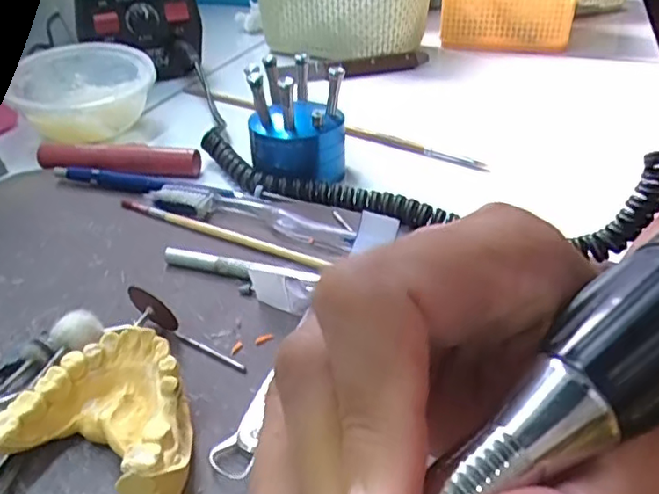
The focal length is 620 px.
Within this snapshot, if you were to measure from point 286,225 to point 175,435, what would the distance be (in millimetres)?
151

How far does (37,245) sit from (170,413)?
0.168 m

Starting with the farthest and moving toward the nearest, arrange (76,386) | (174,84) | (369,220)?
(174,84) → (369,220) → (76,386)

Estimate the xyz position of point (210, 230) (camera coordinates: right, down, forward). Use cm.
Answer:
(-6.3, -0.9, 32.9)

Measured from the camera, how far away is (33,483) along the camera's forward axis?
0.202m

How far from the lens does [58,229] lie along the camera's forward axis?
34.0 cm

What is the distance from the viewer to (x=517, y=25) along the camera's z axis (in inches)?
23.71

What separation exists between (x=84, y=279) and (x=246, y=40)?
49.3 centimetres

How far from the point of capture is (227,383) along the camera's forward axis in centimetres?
23.7

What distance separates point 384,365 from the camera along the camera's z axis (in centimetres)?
10.3

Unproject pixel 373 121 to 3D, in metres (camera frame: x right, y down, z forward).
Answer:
(0.043, -0.122, 0.603)

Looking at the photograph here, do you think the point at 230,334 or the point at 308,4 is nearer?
the point at 230,334

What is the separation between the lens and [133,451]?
182mm

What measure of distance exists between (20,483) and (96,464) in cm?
2.4

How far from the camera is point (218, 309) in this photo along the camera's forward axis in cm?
27.6

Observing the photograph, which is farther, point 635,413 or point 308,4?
point 308,4

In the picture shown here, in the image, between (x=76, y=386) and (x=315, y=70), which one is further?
(x=315, y=70)

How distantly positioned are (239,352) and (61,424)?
0.230ft

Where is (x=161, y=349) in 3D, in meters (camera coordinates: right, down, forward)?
(-0.059, 0.036, 0.217)

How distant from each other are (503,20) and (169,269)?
450mm

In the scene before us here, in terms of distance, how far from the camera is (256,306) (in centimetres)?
27.7

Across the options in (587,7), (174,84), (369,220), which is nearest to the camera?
(369,220)

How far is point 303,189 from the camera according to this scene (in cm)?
35.5
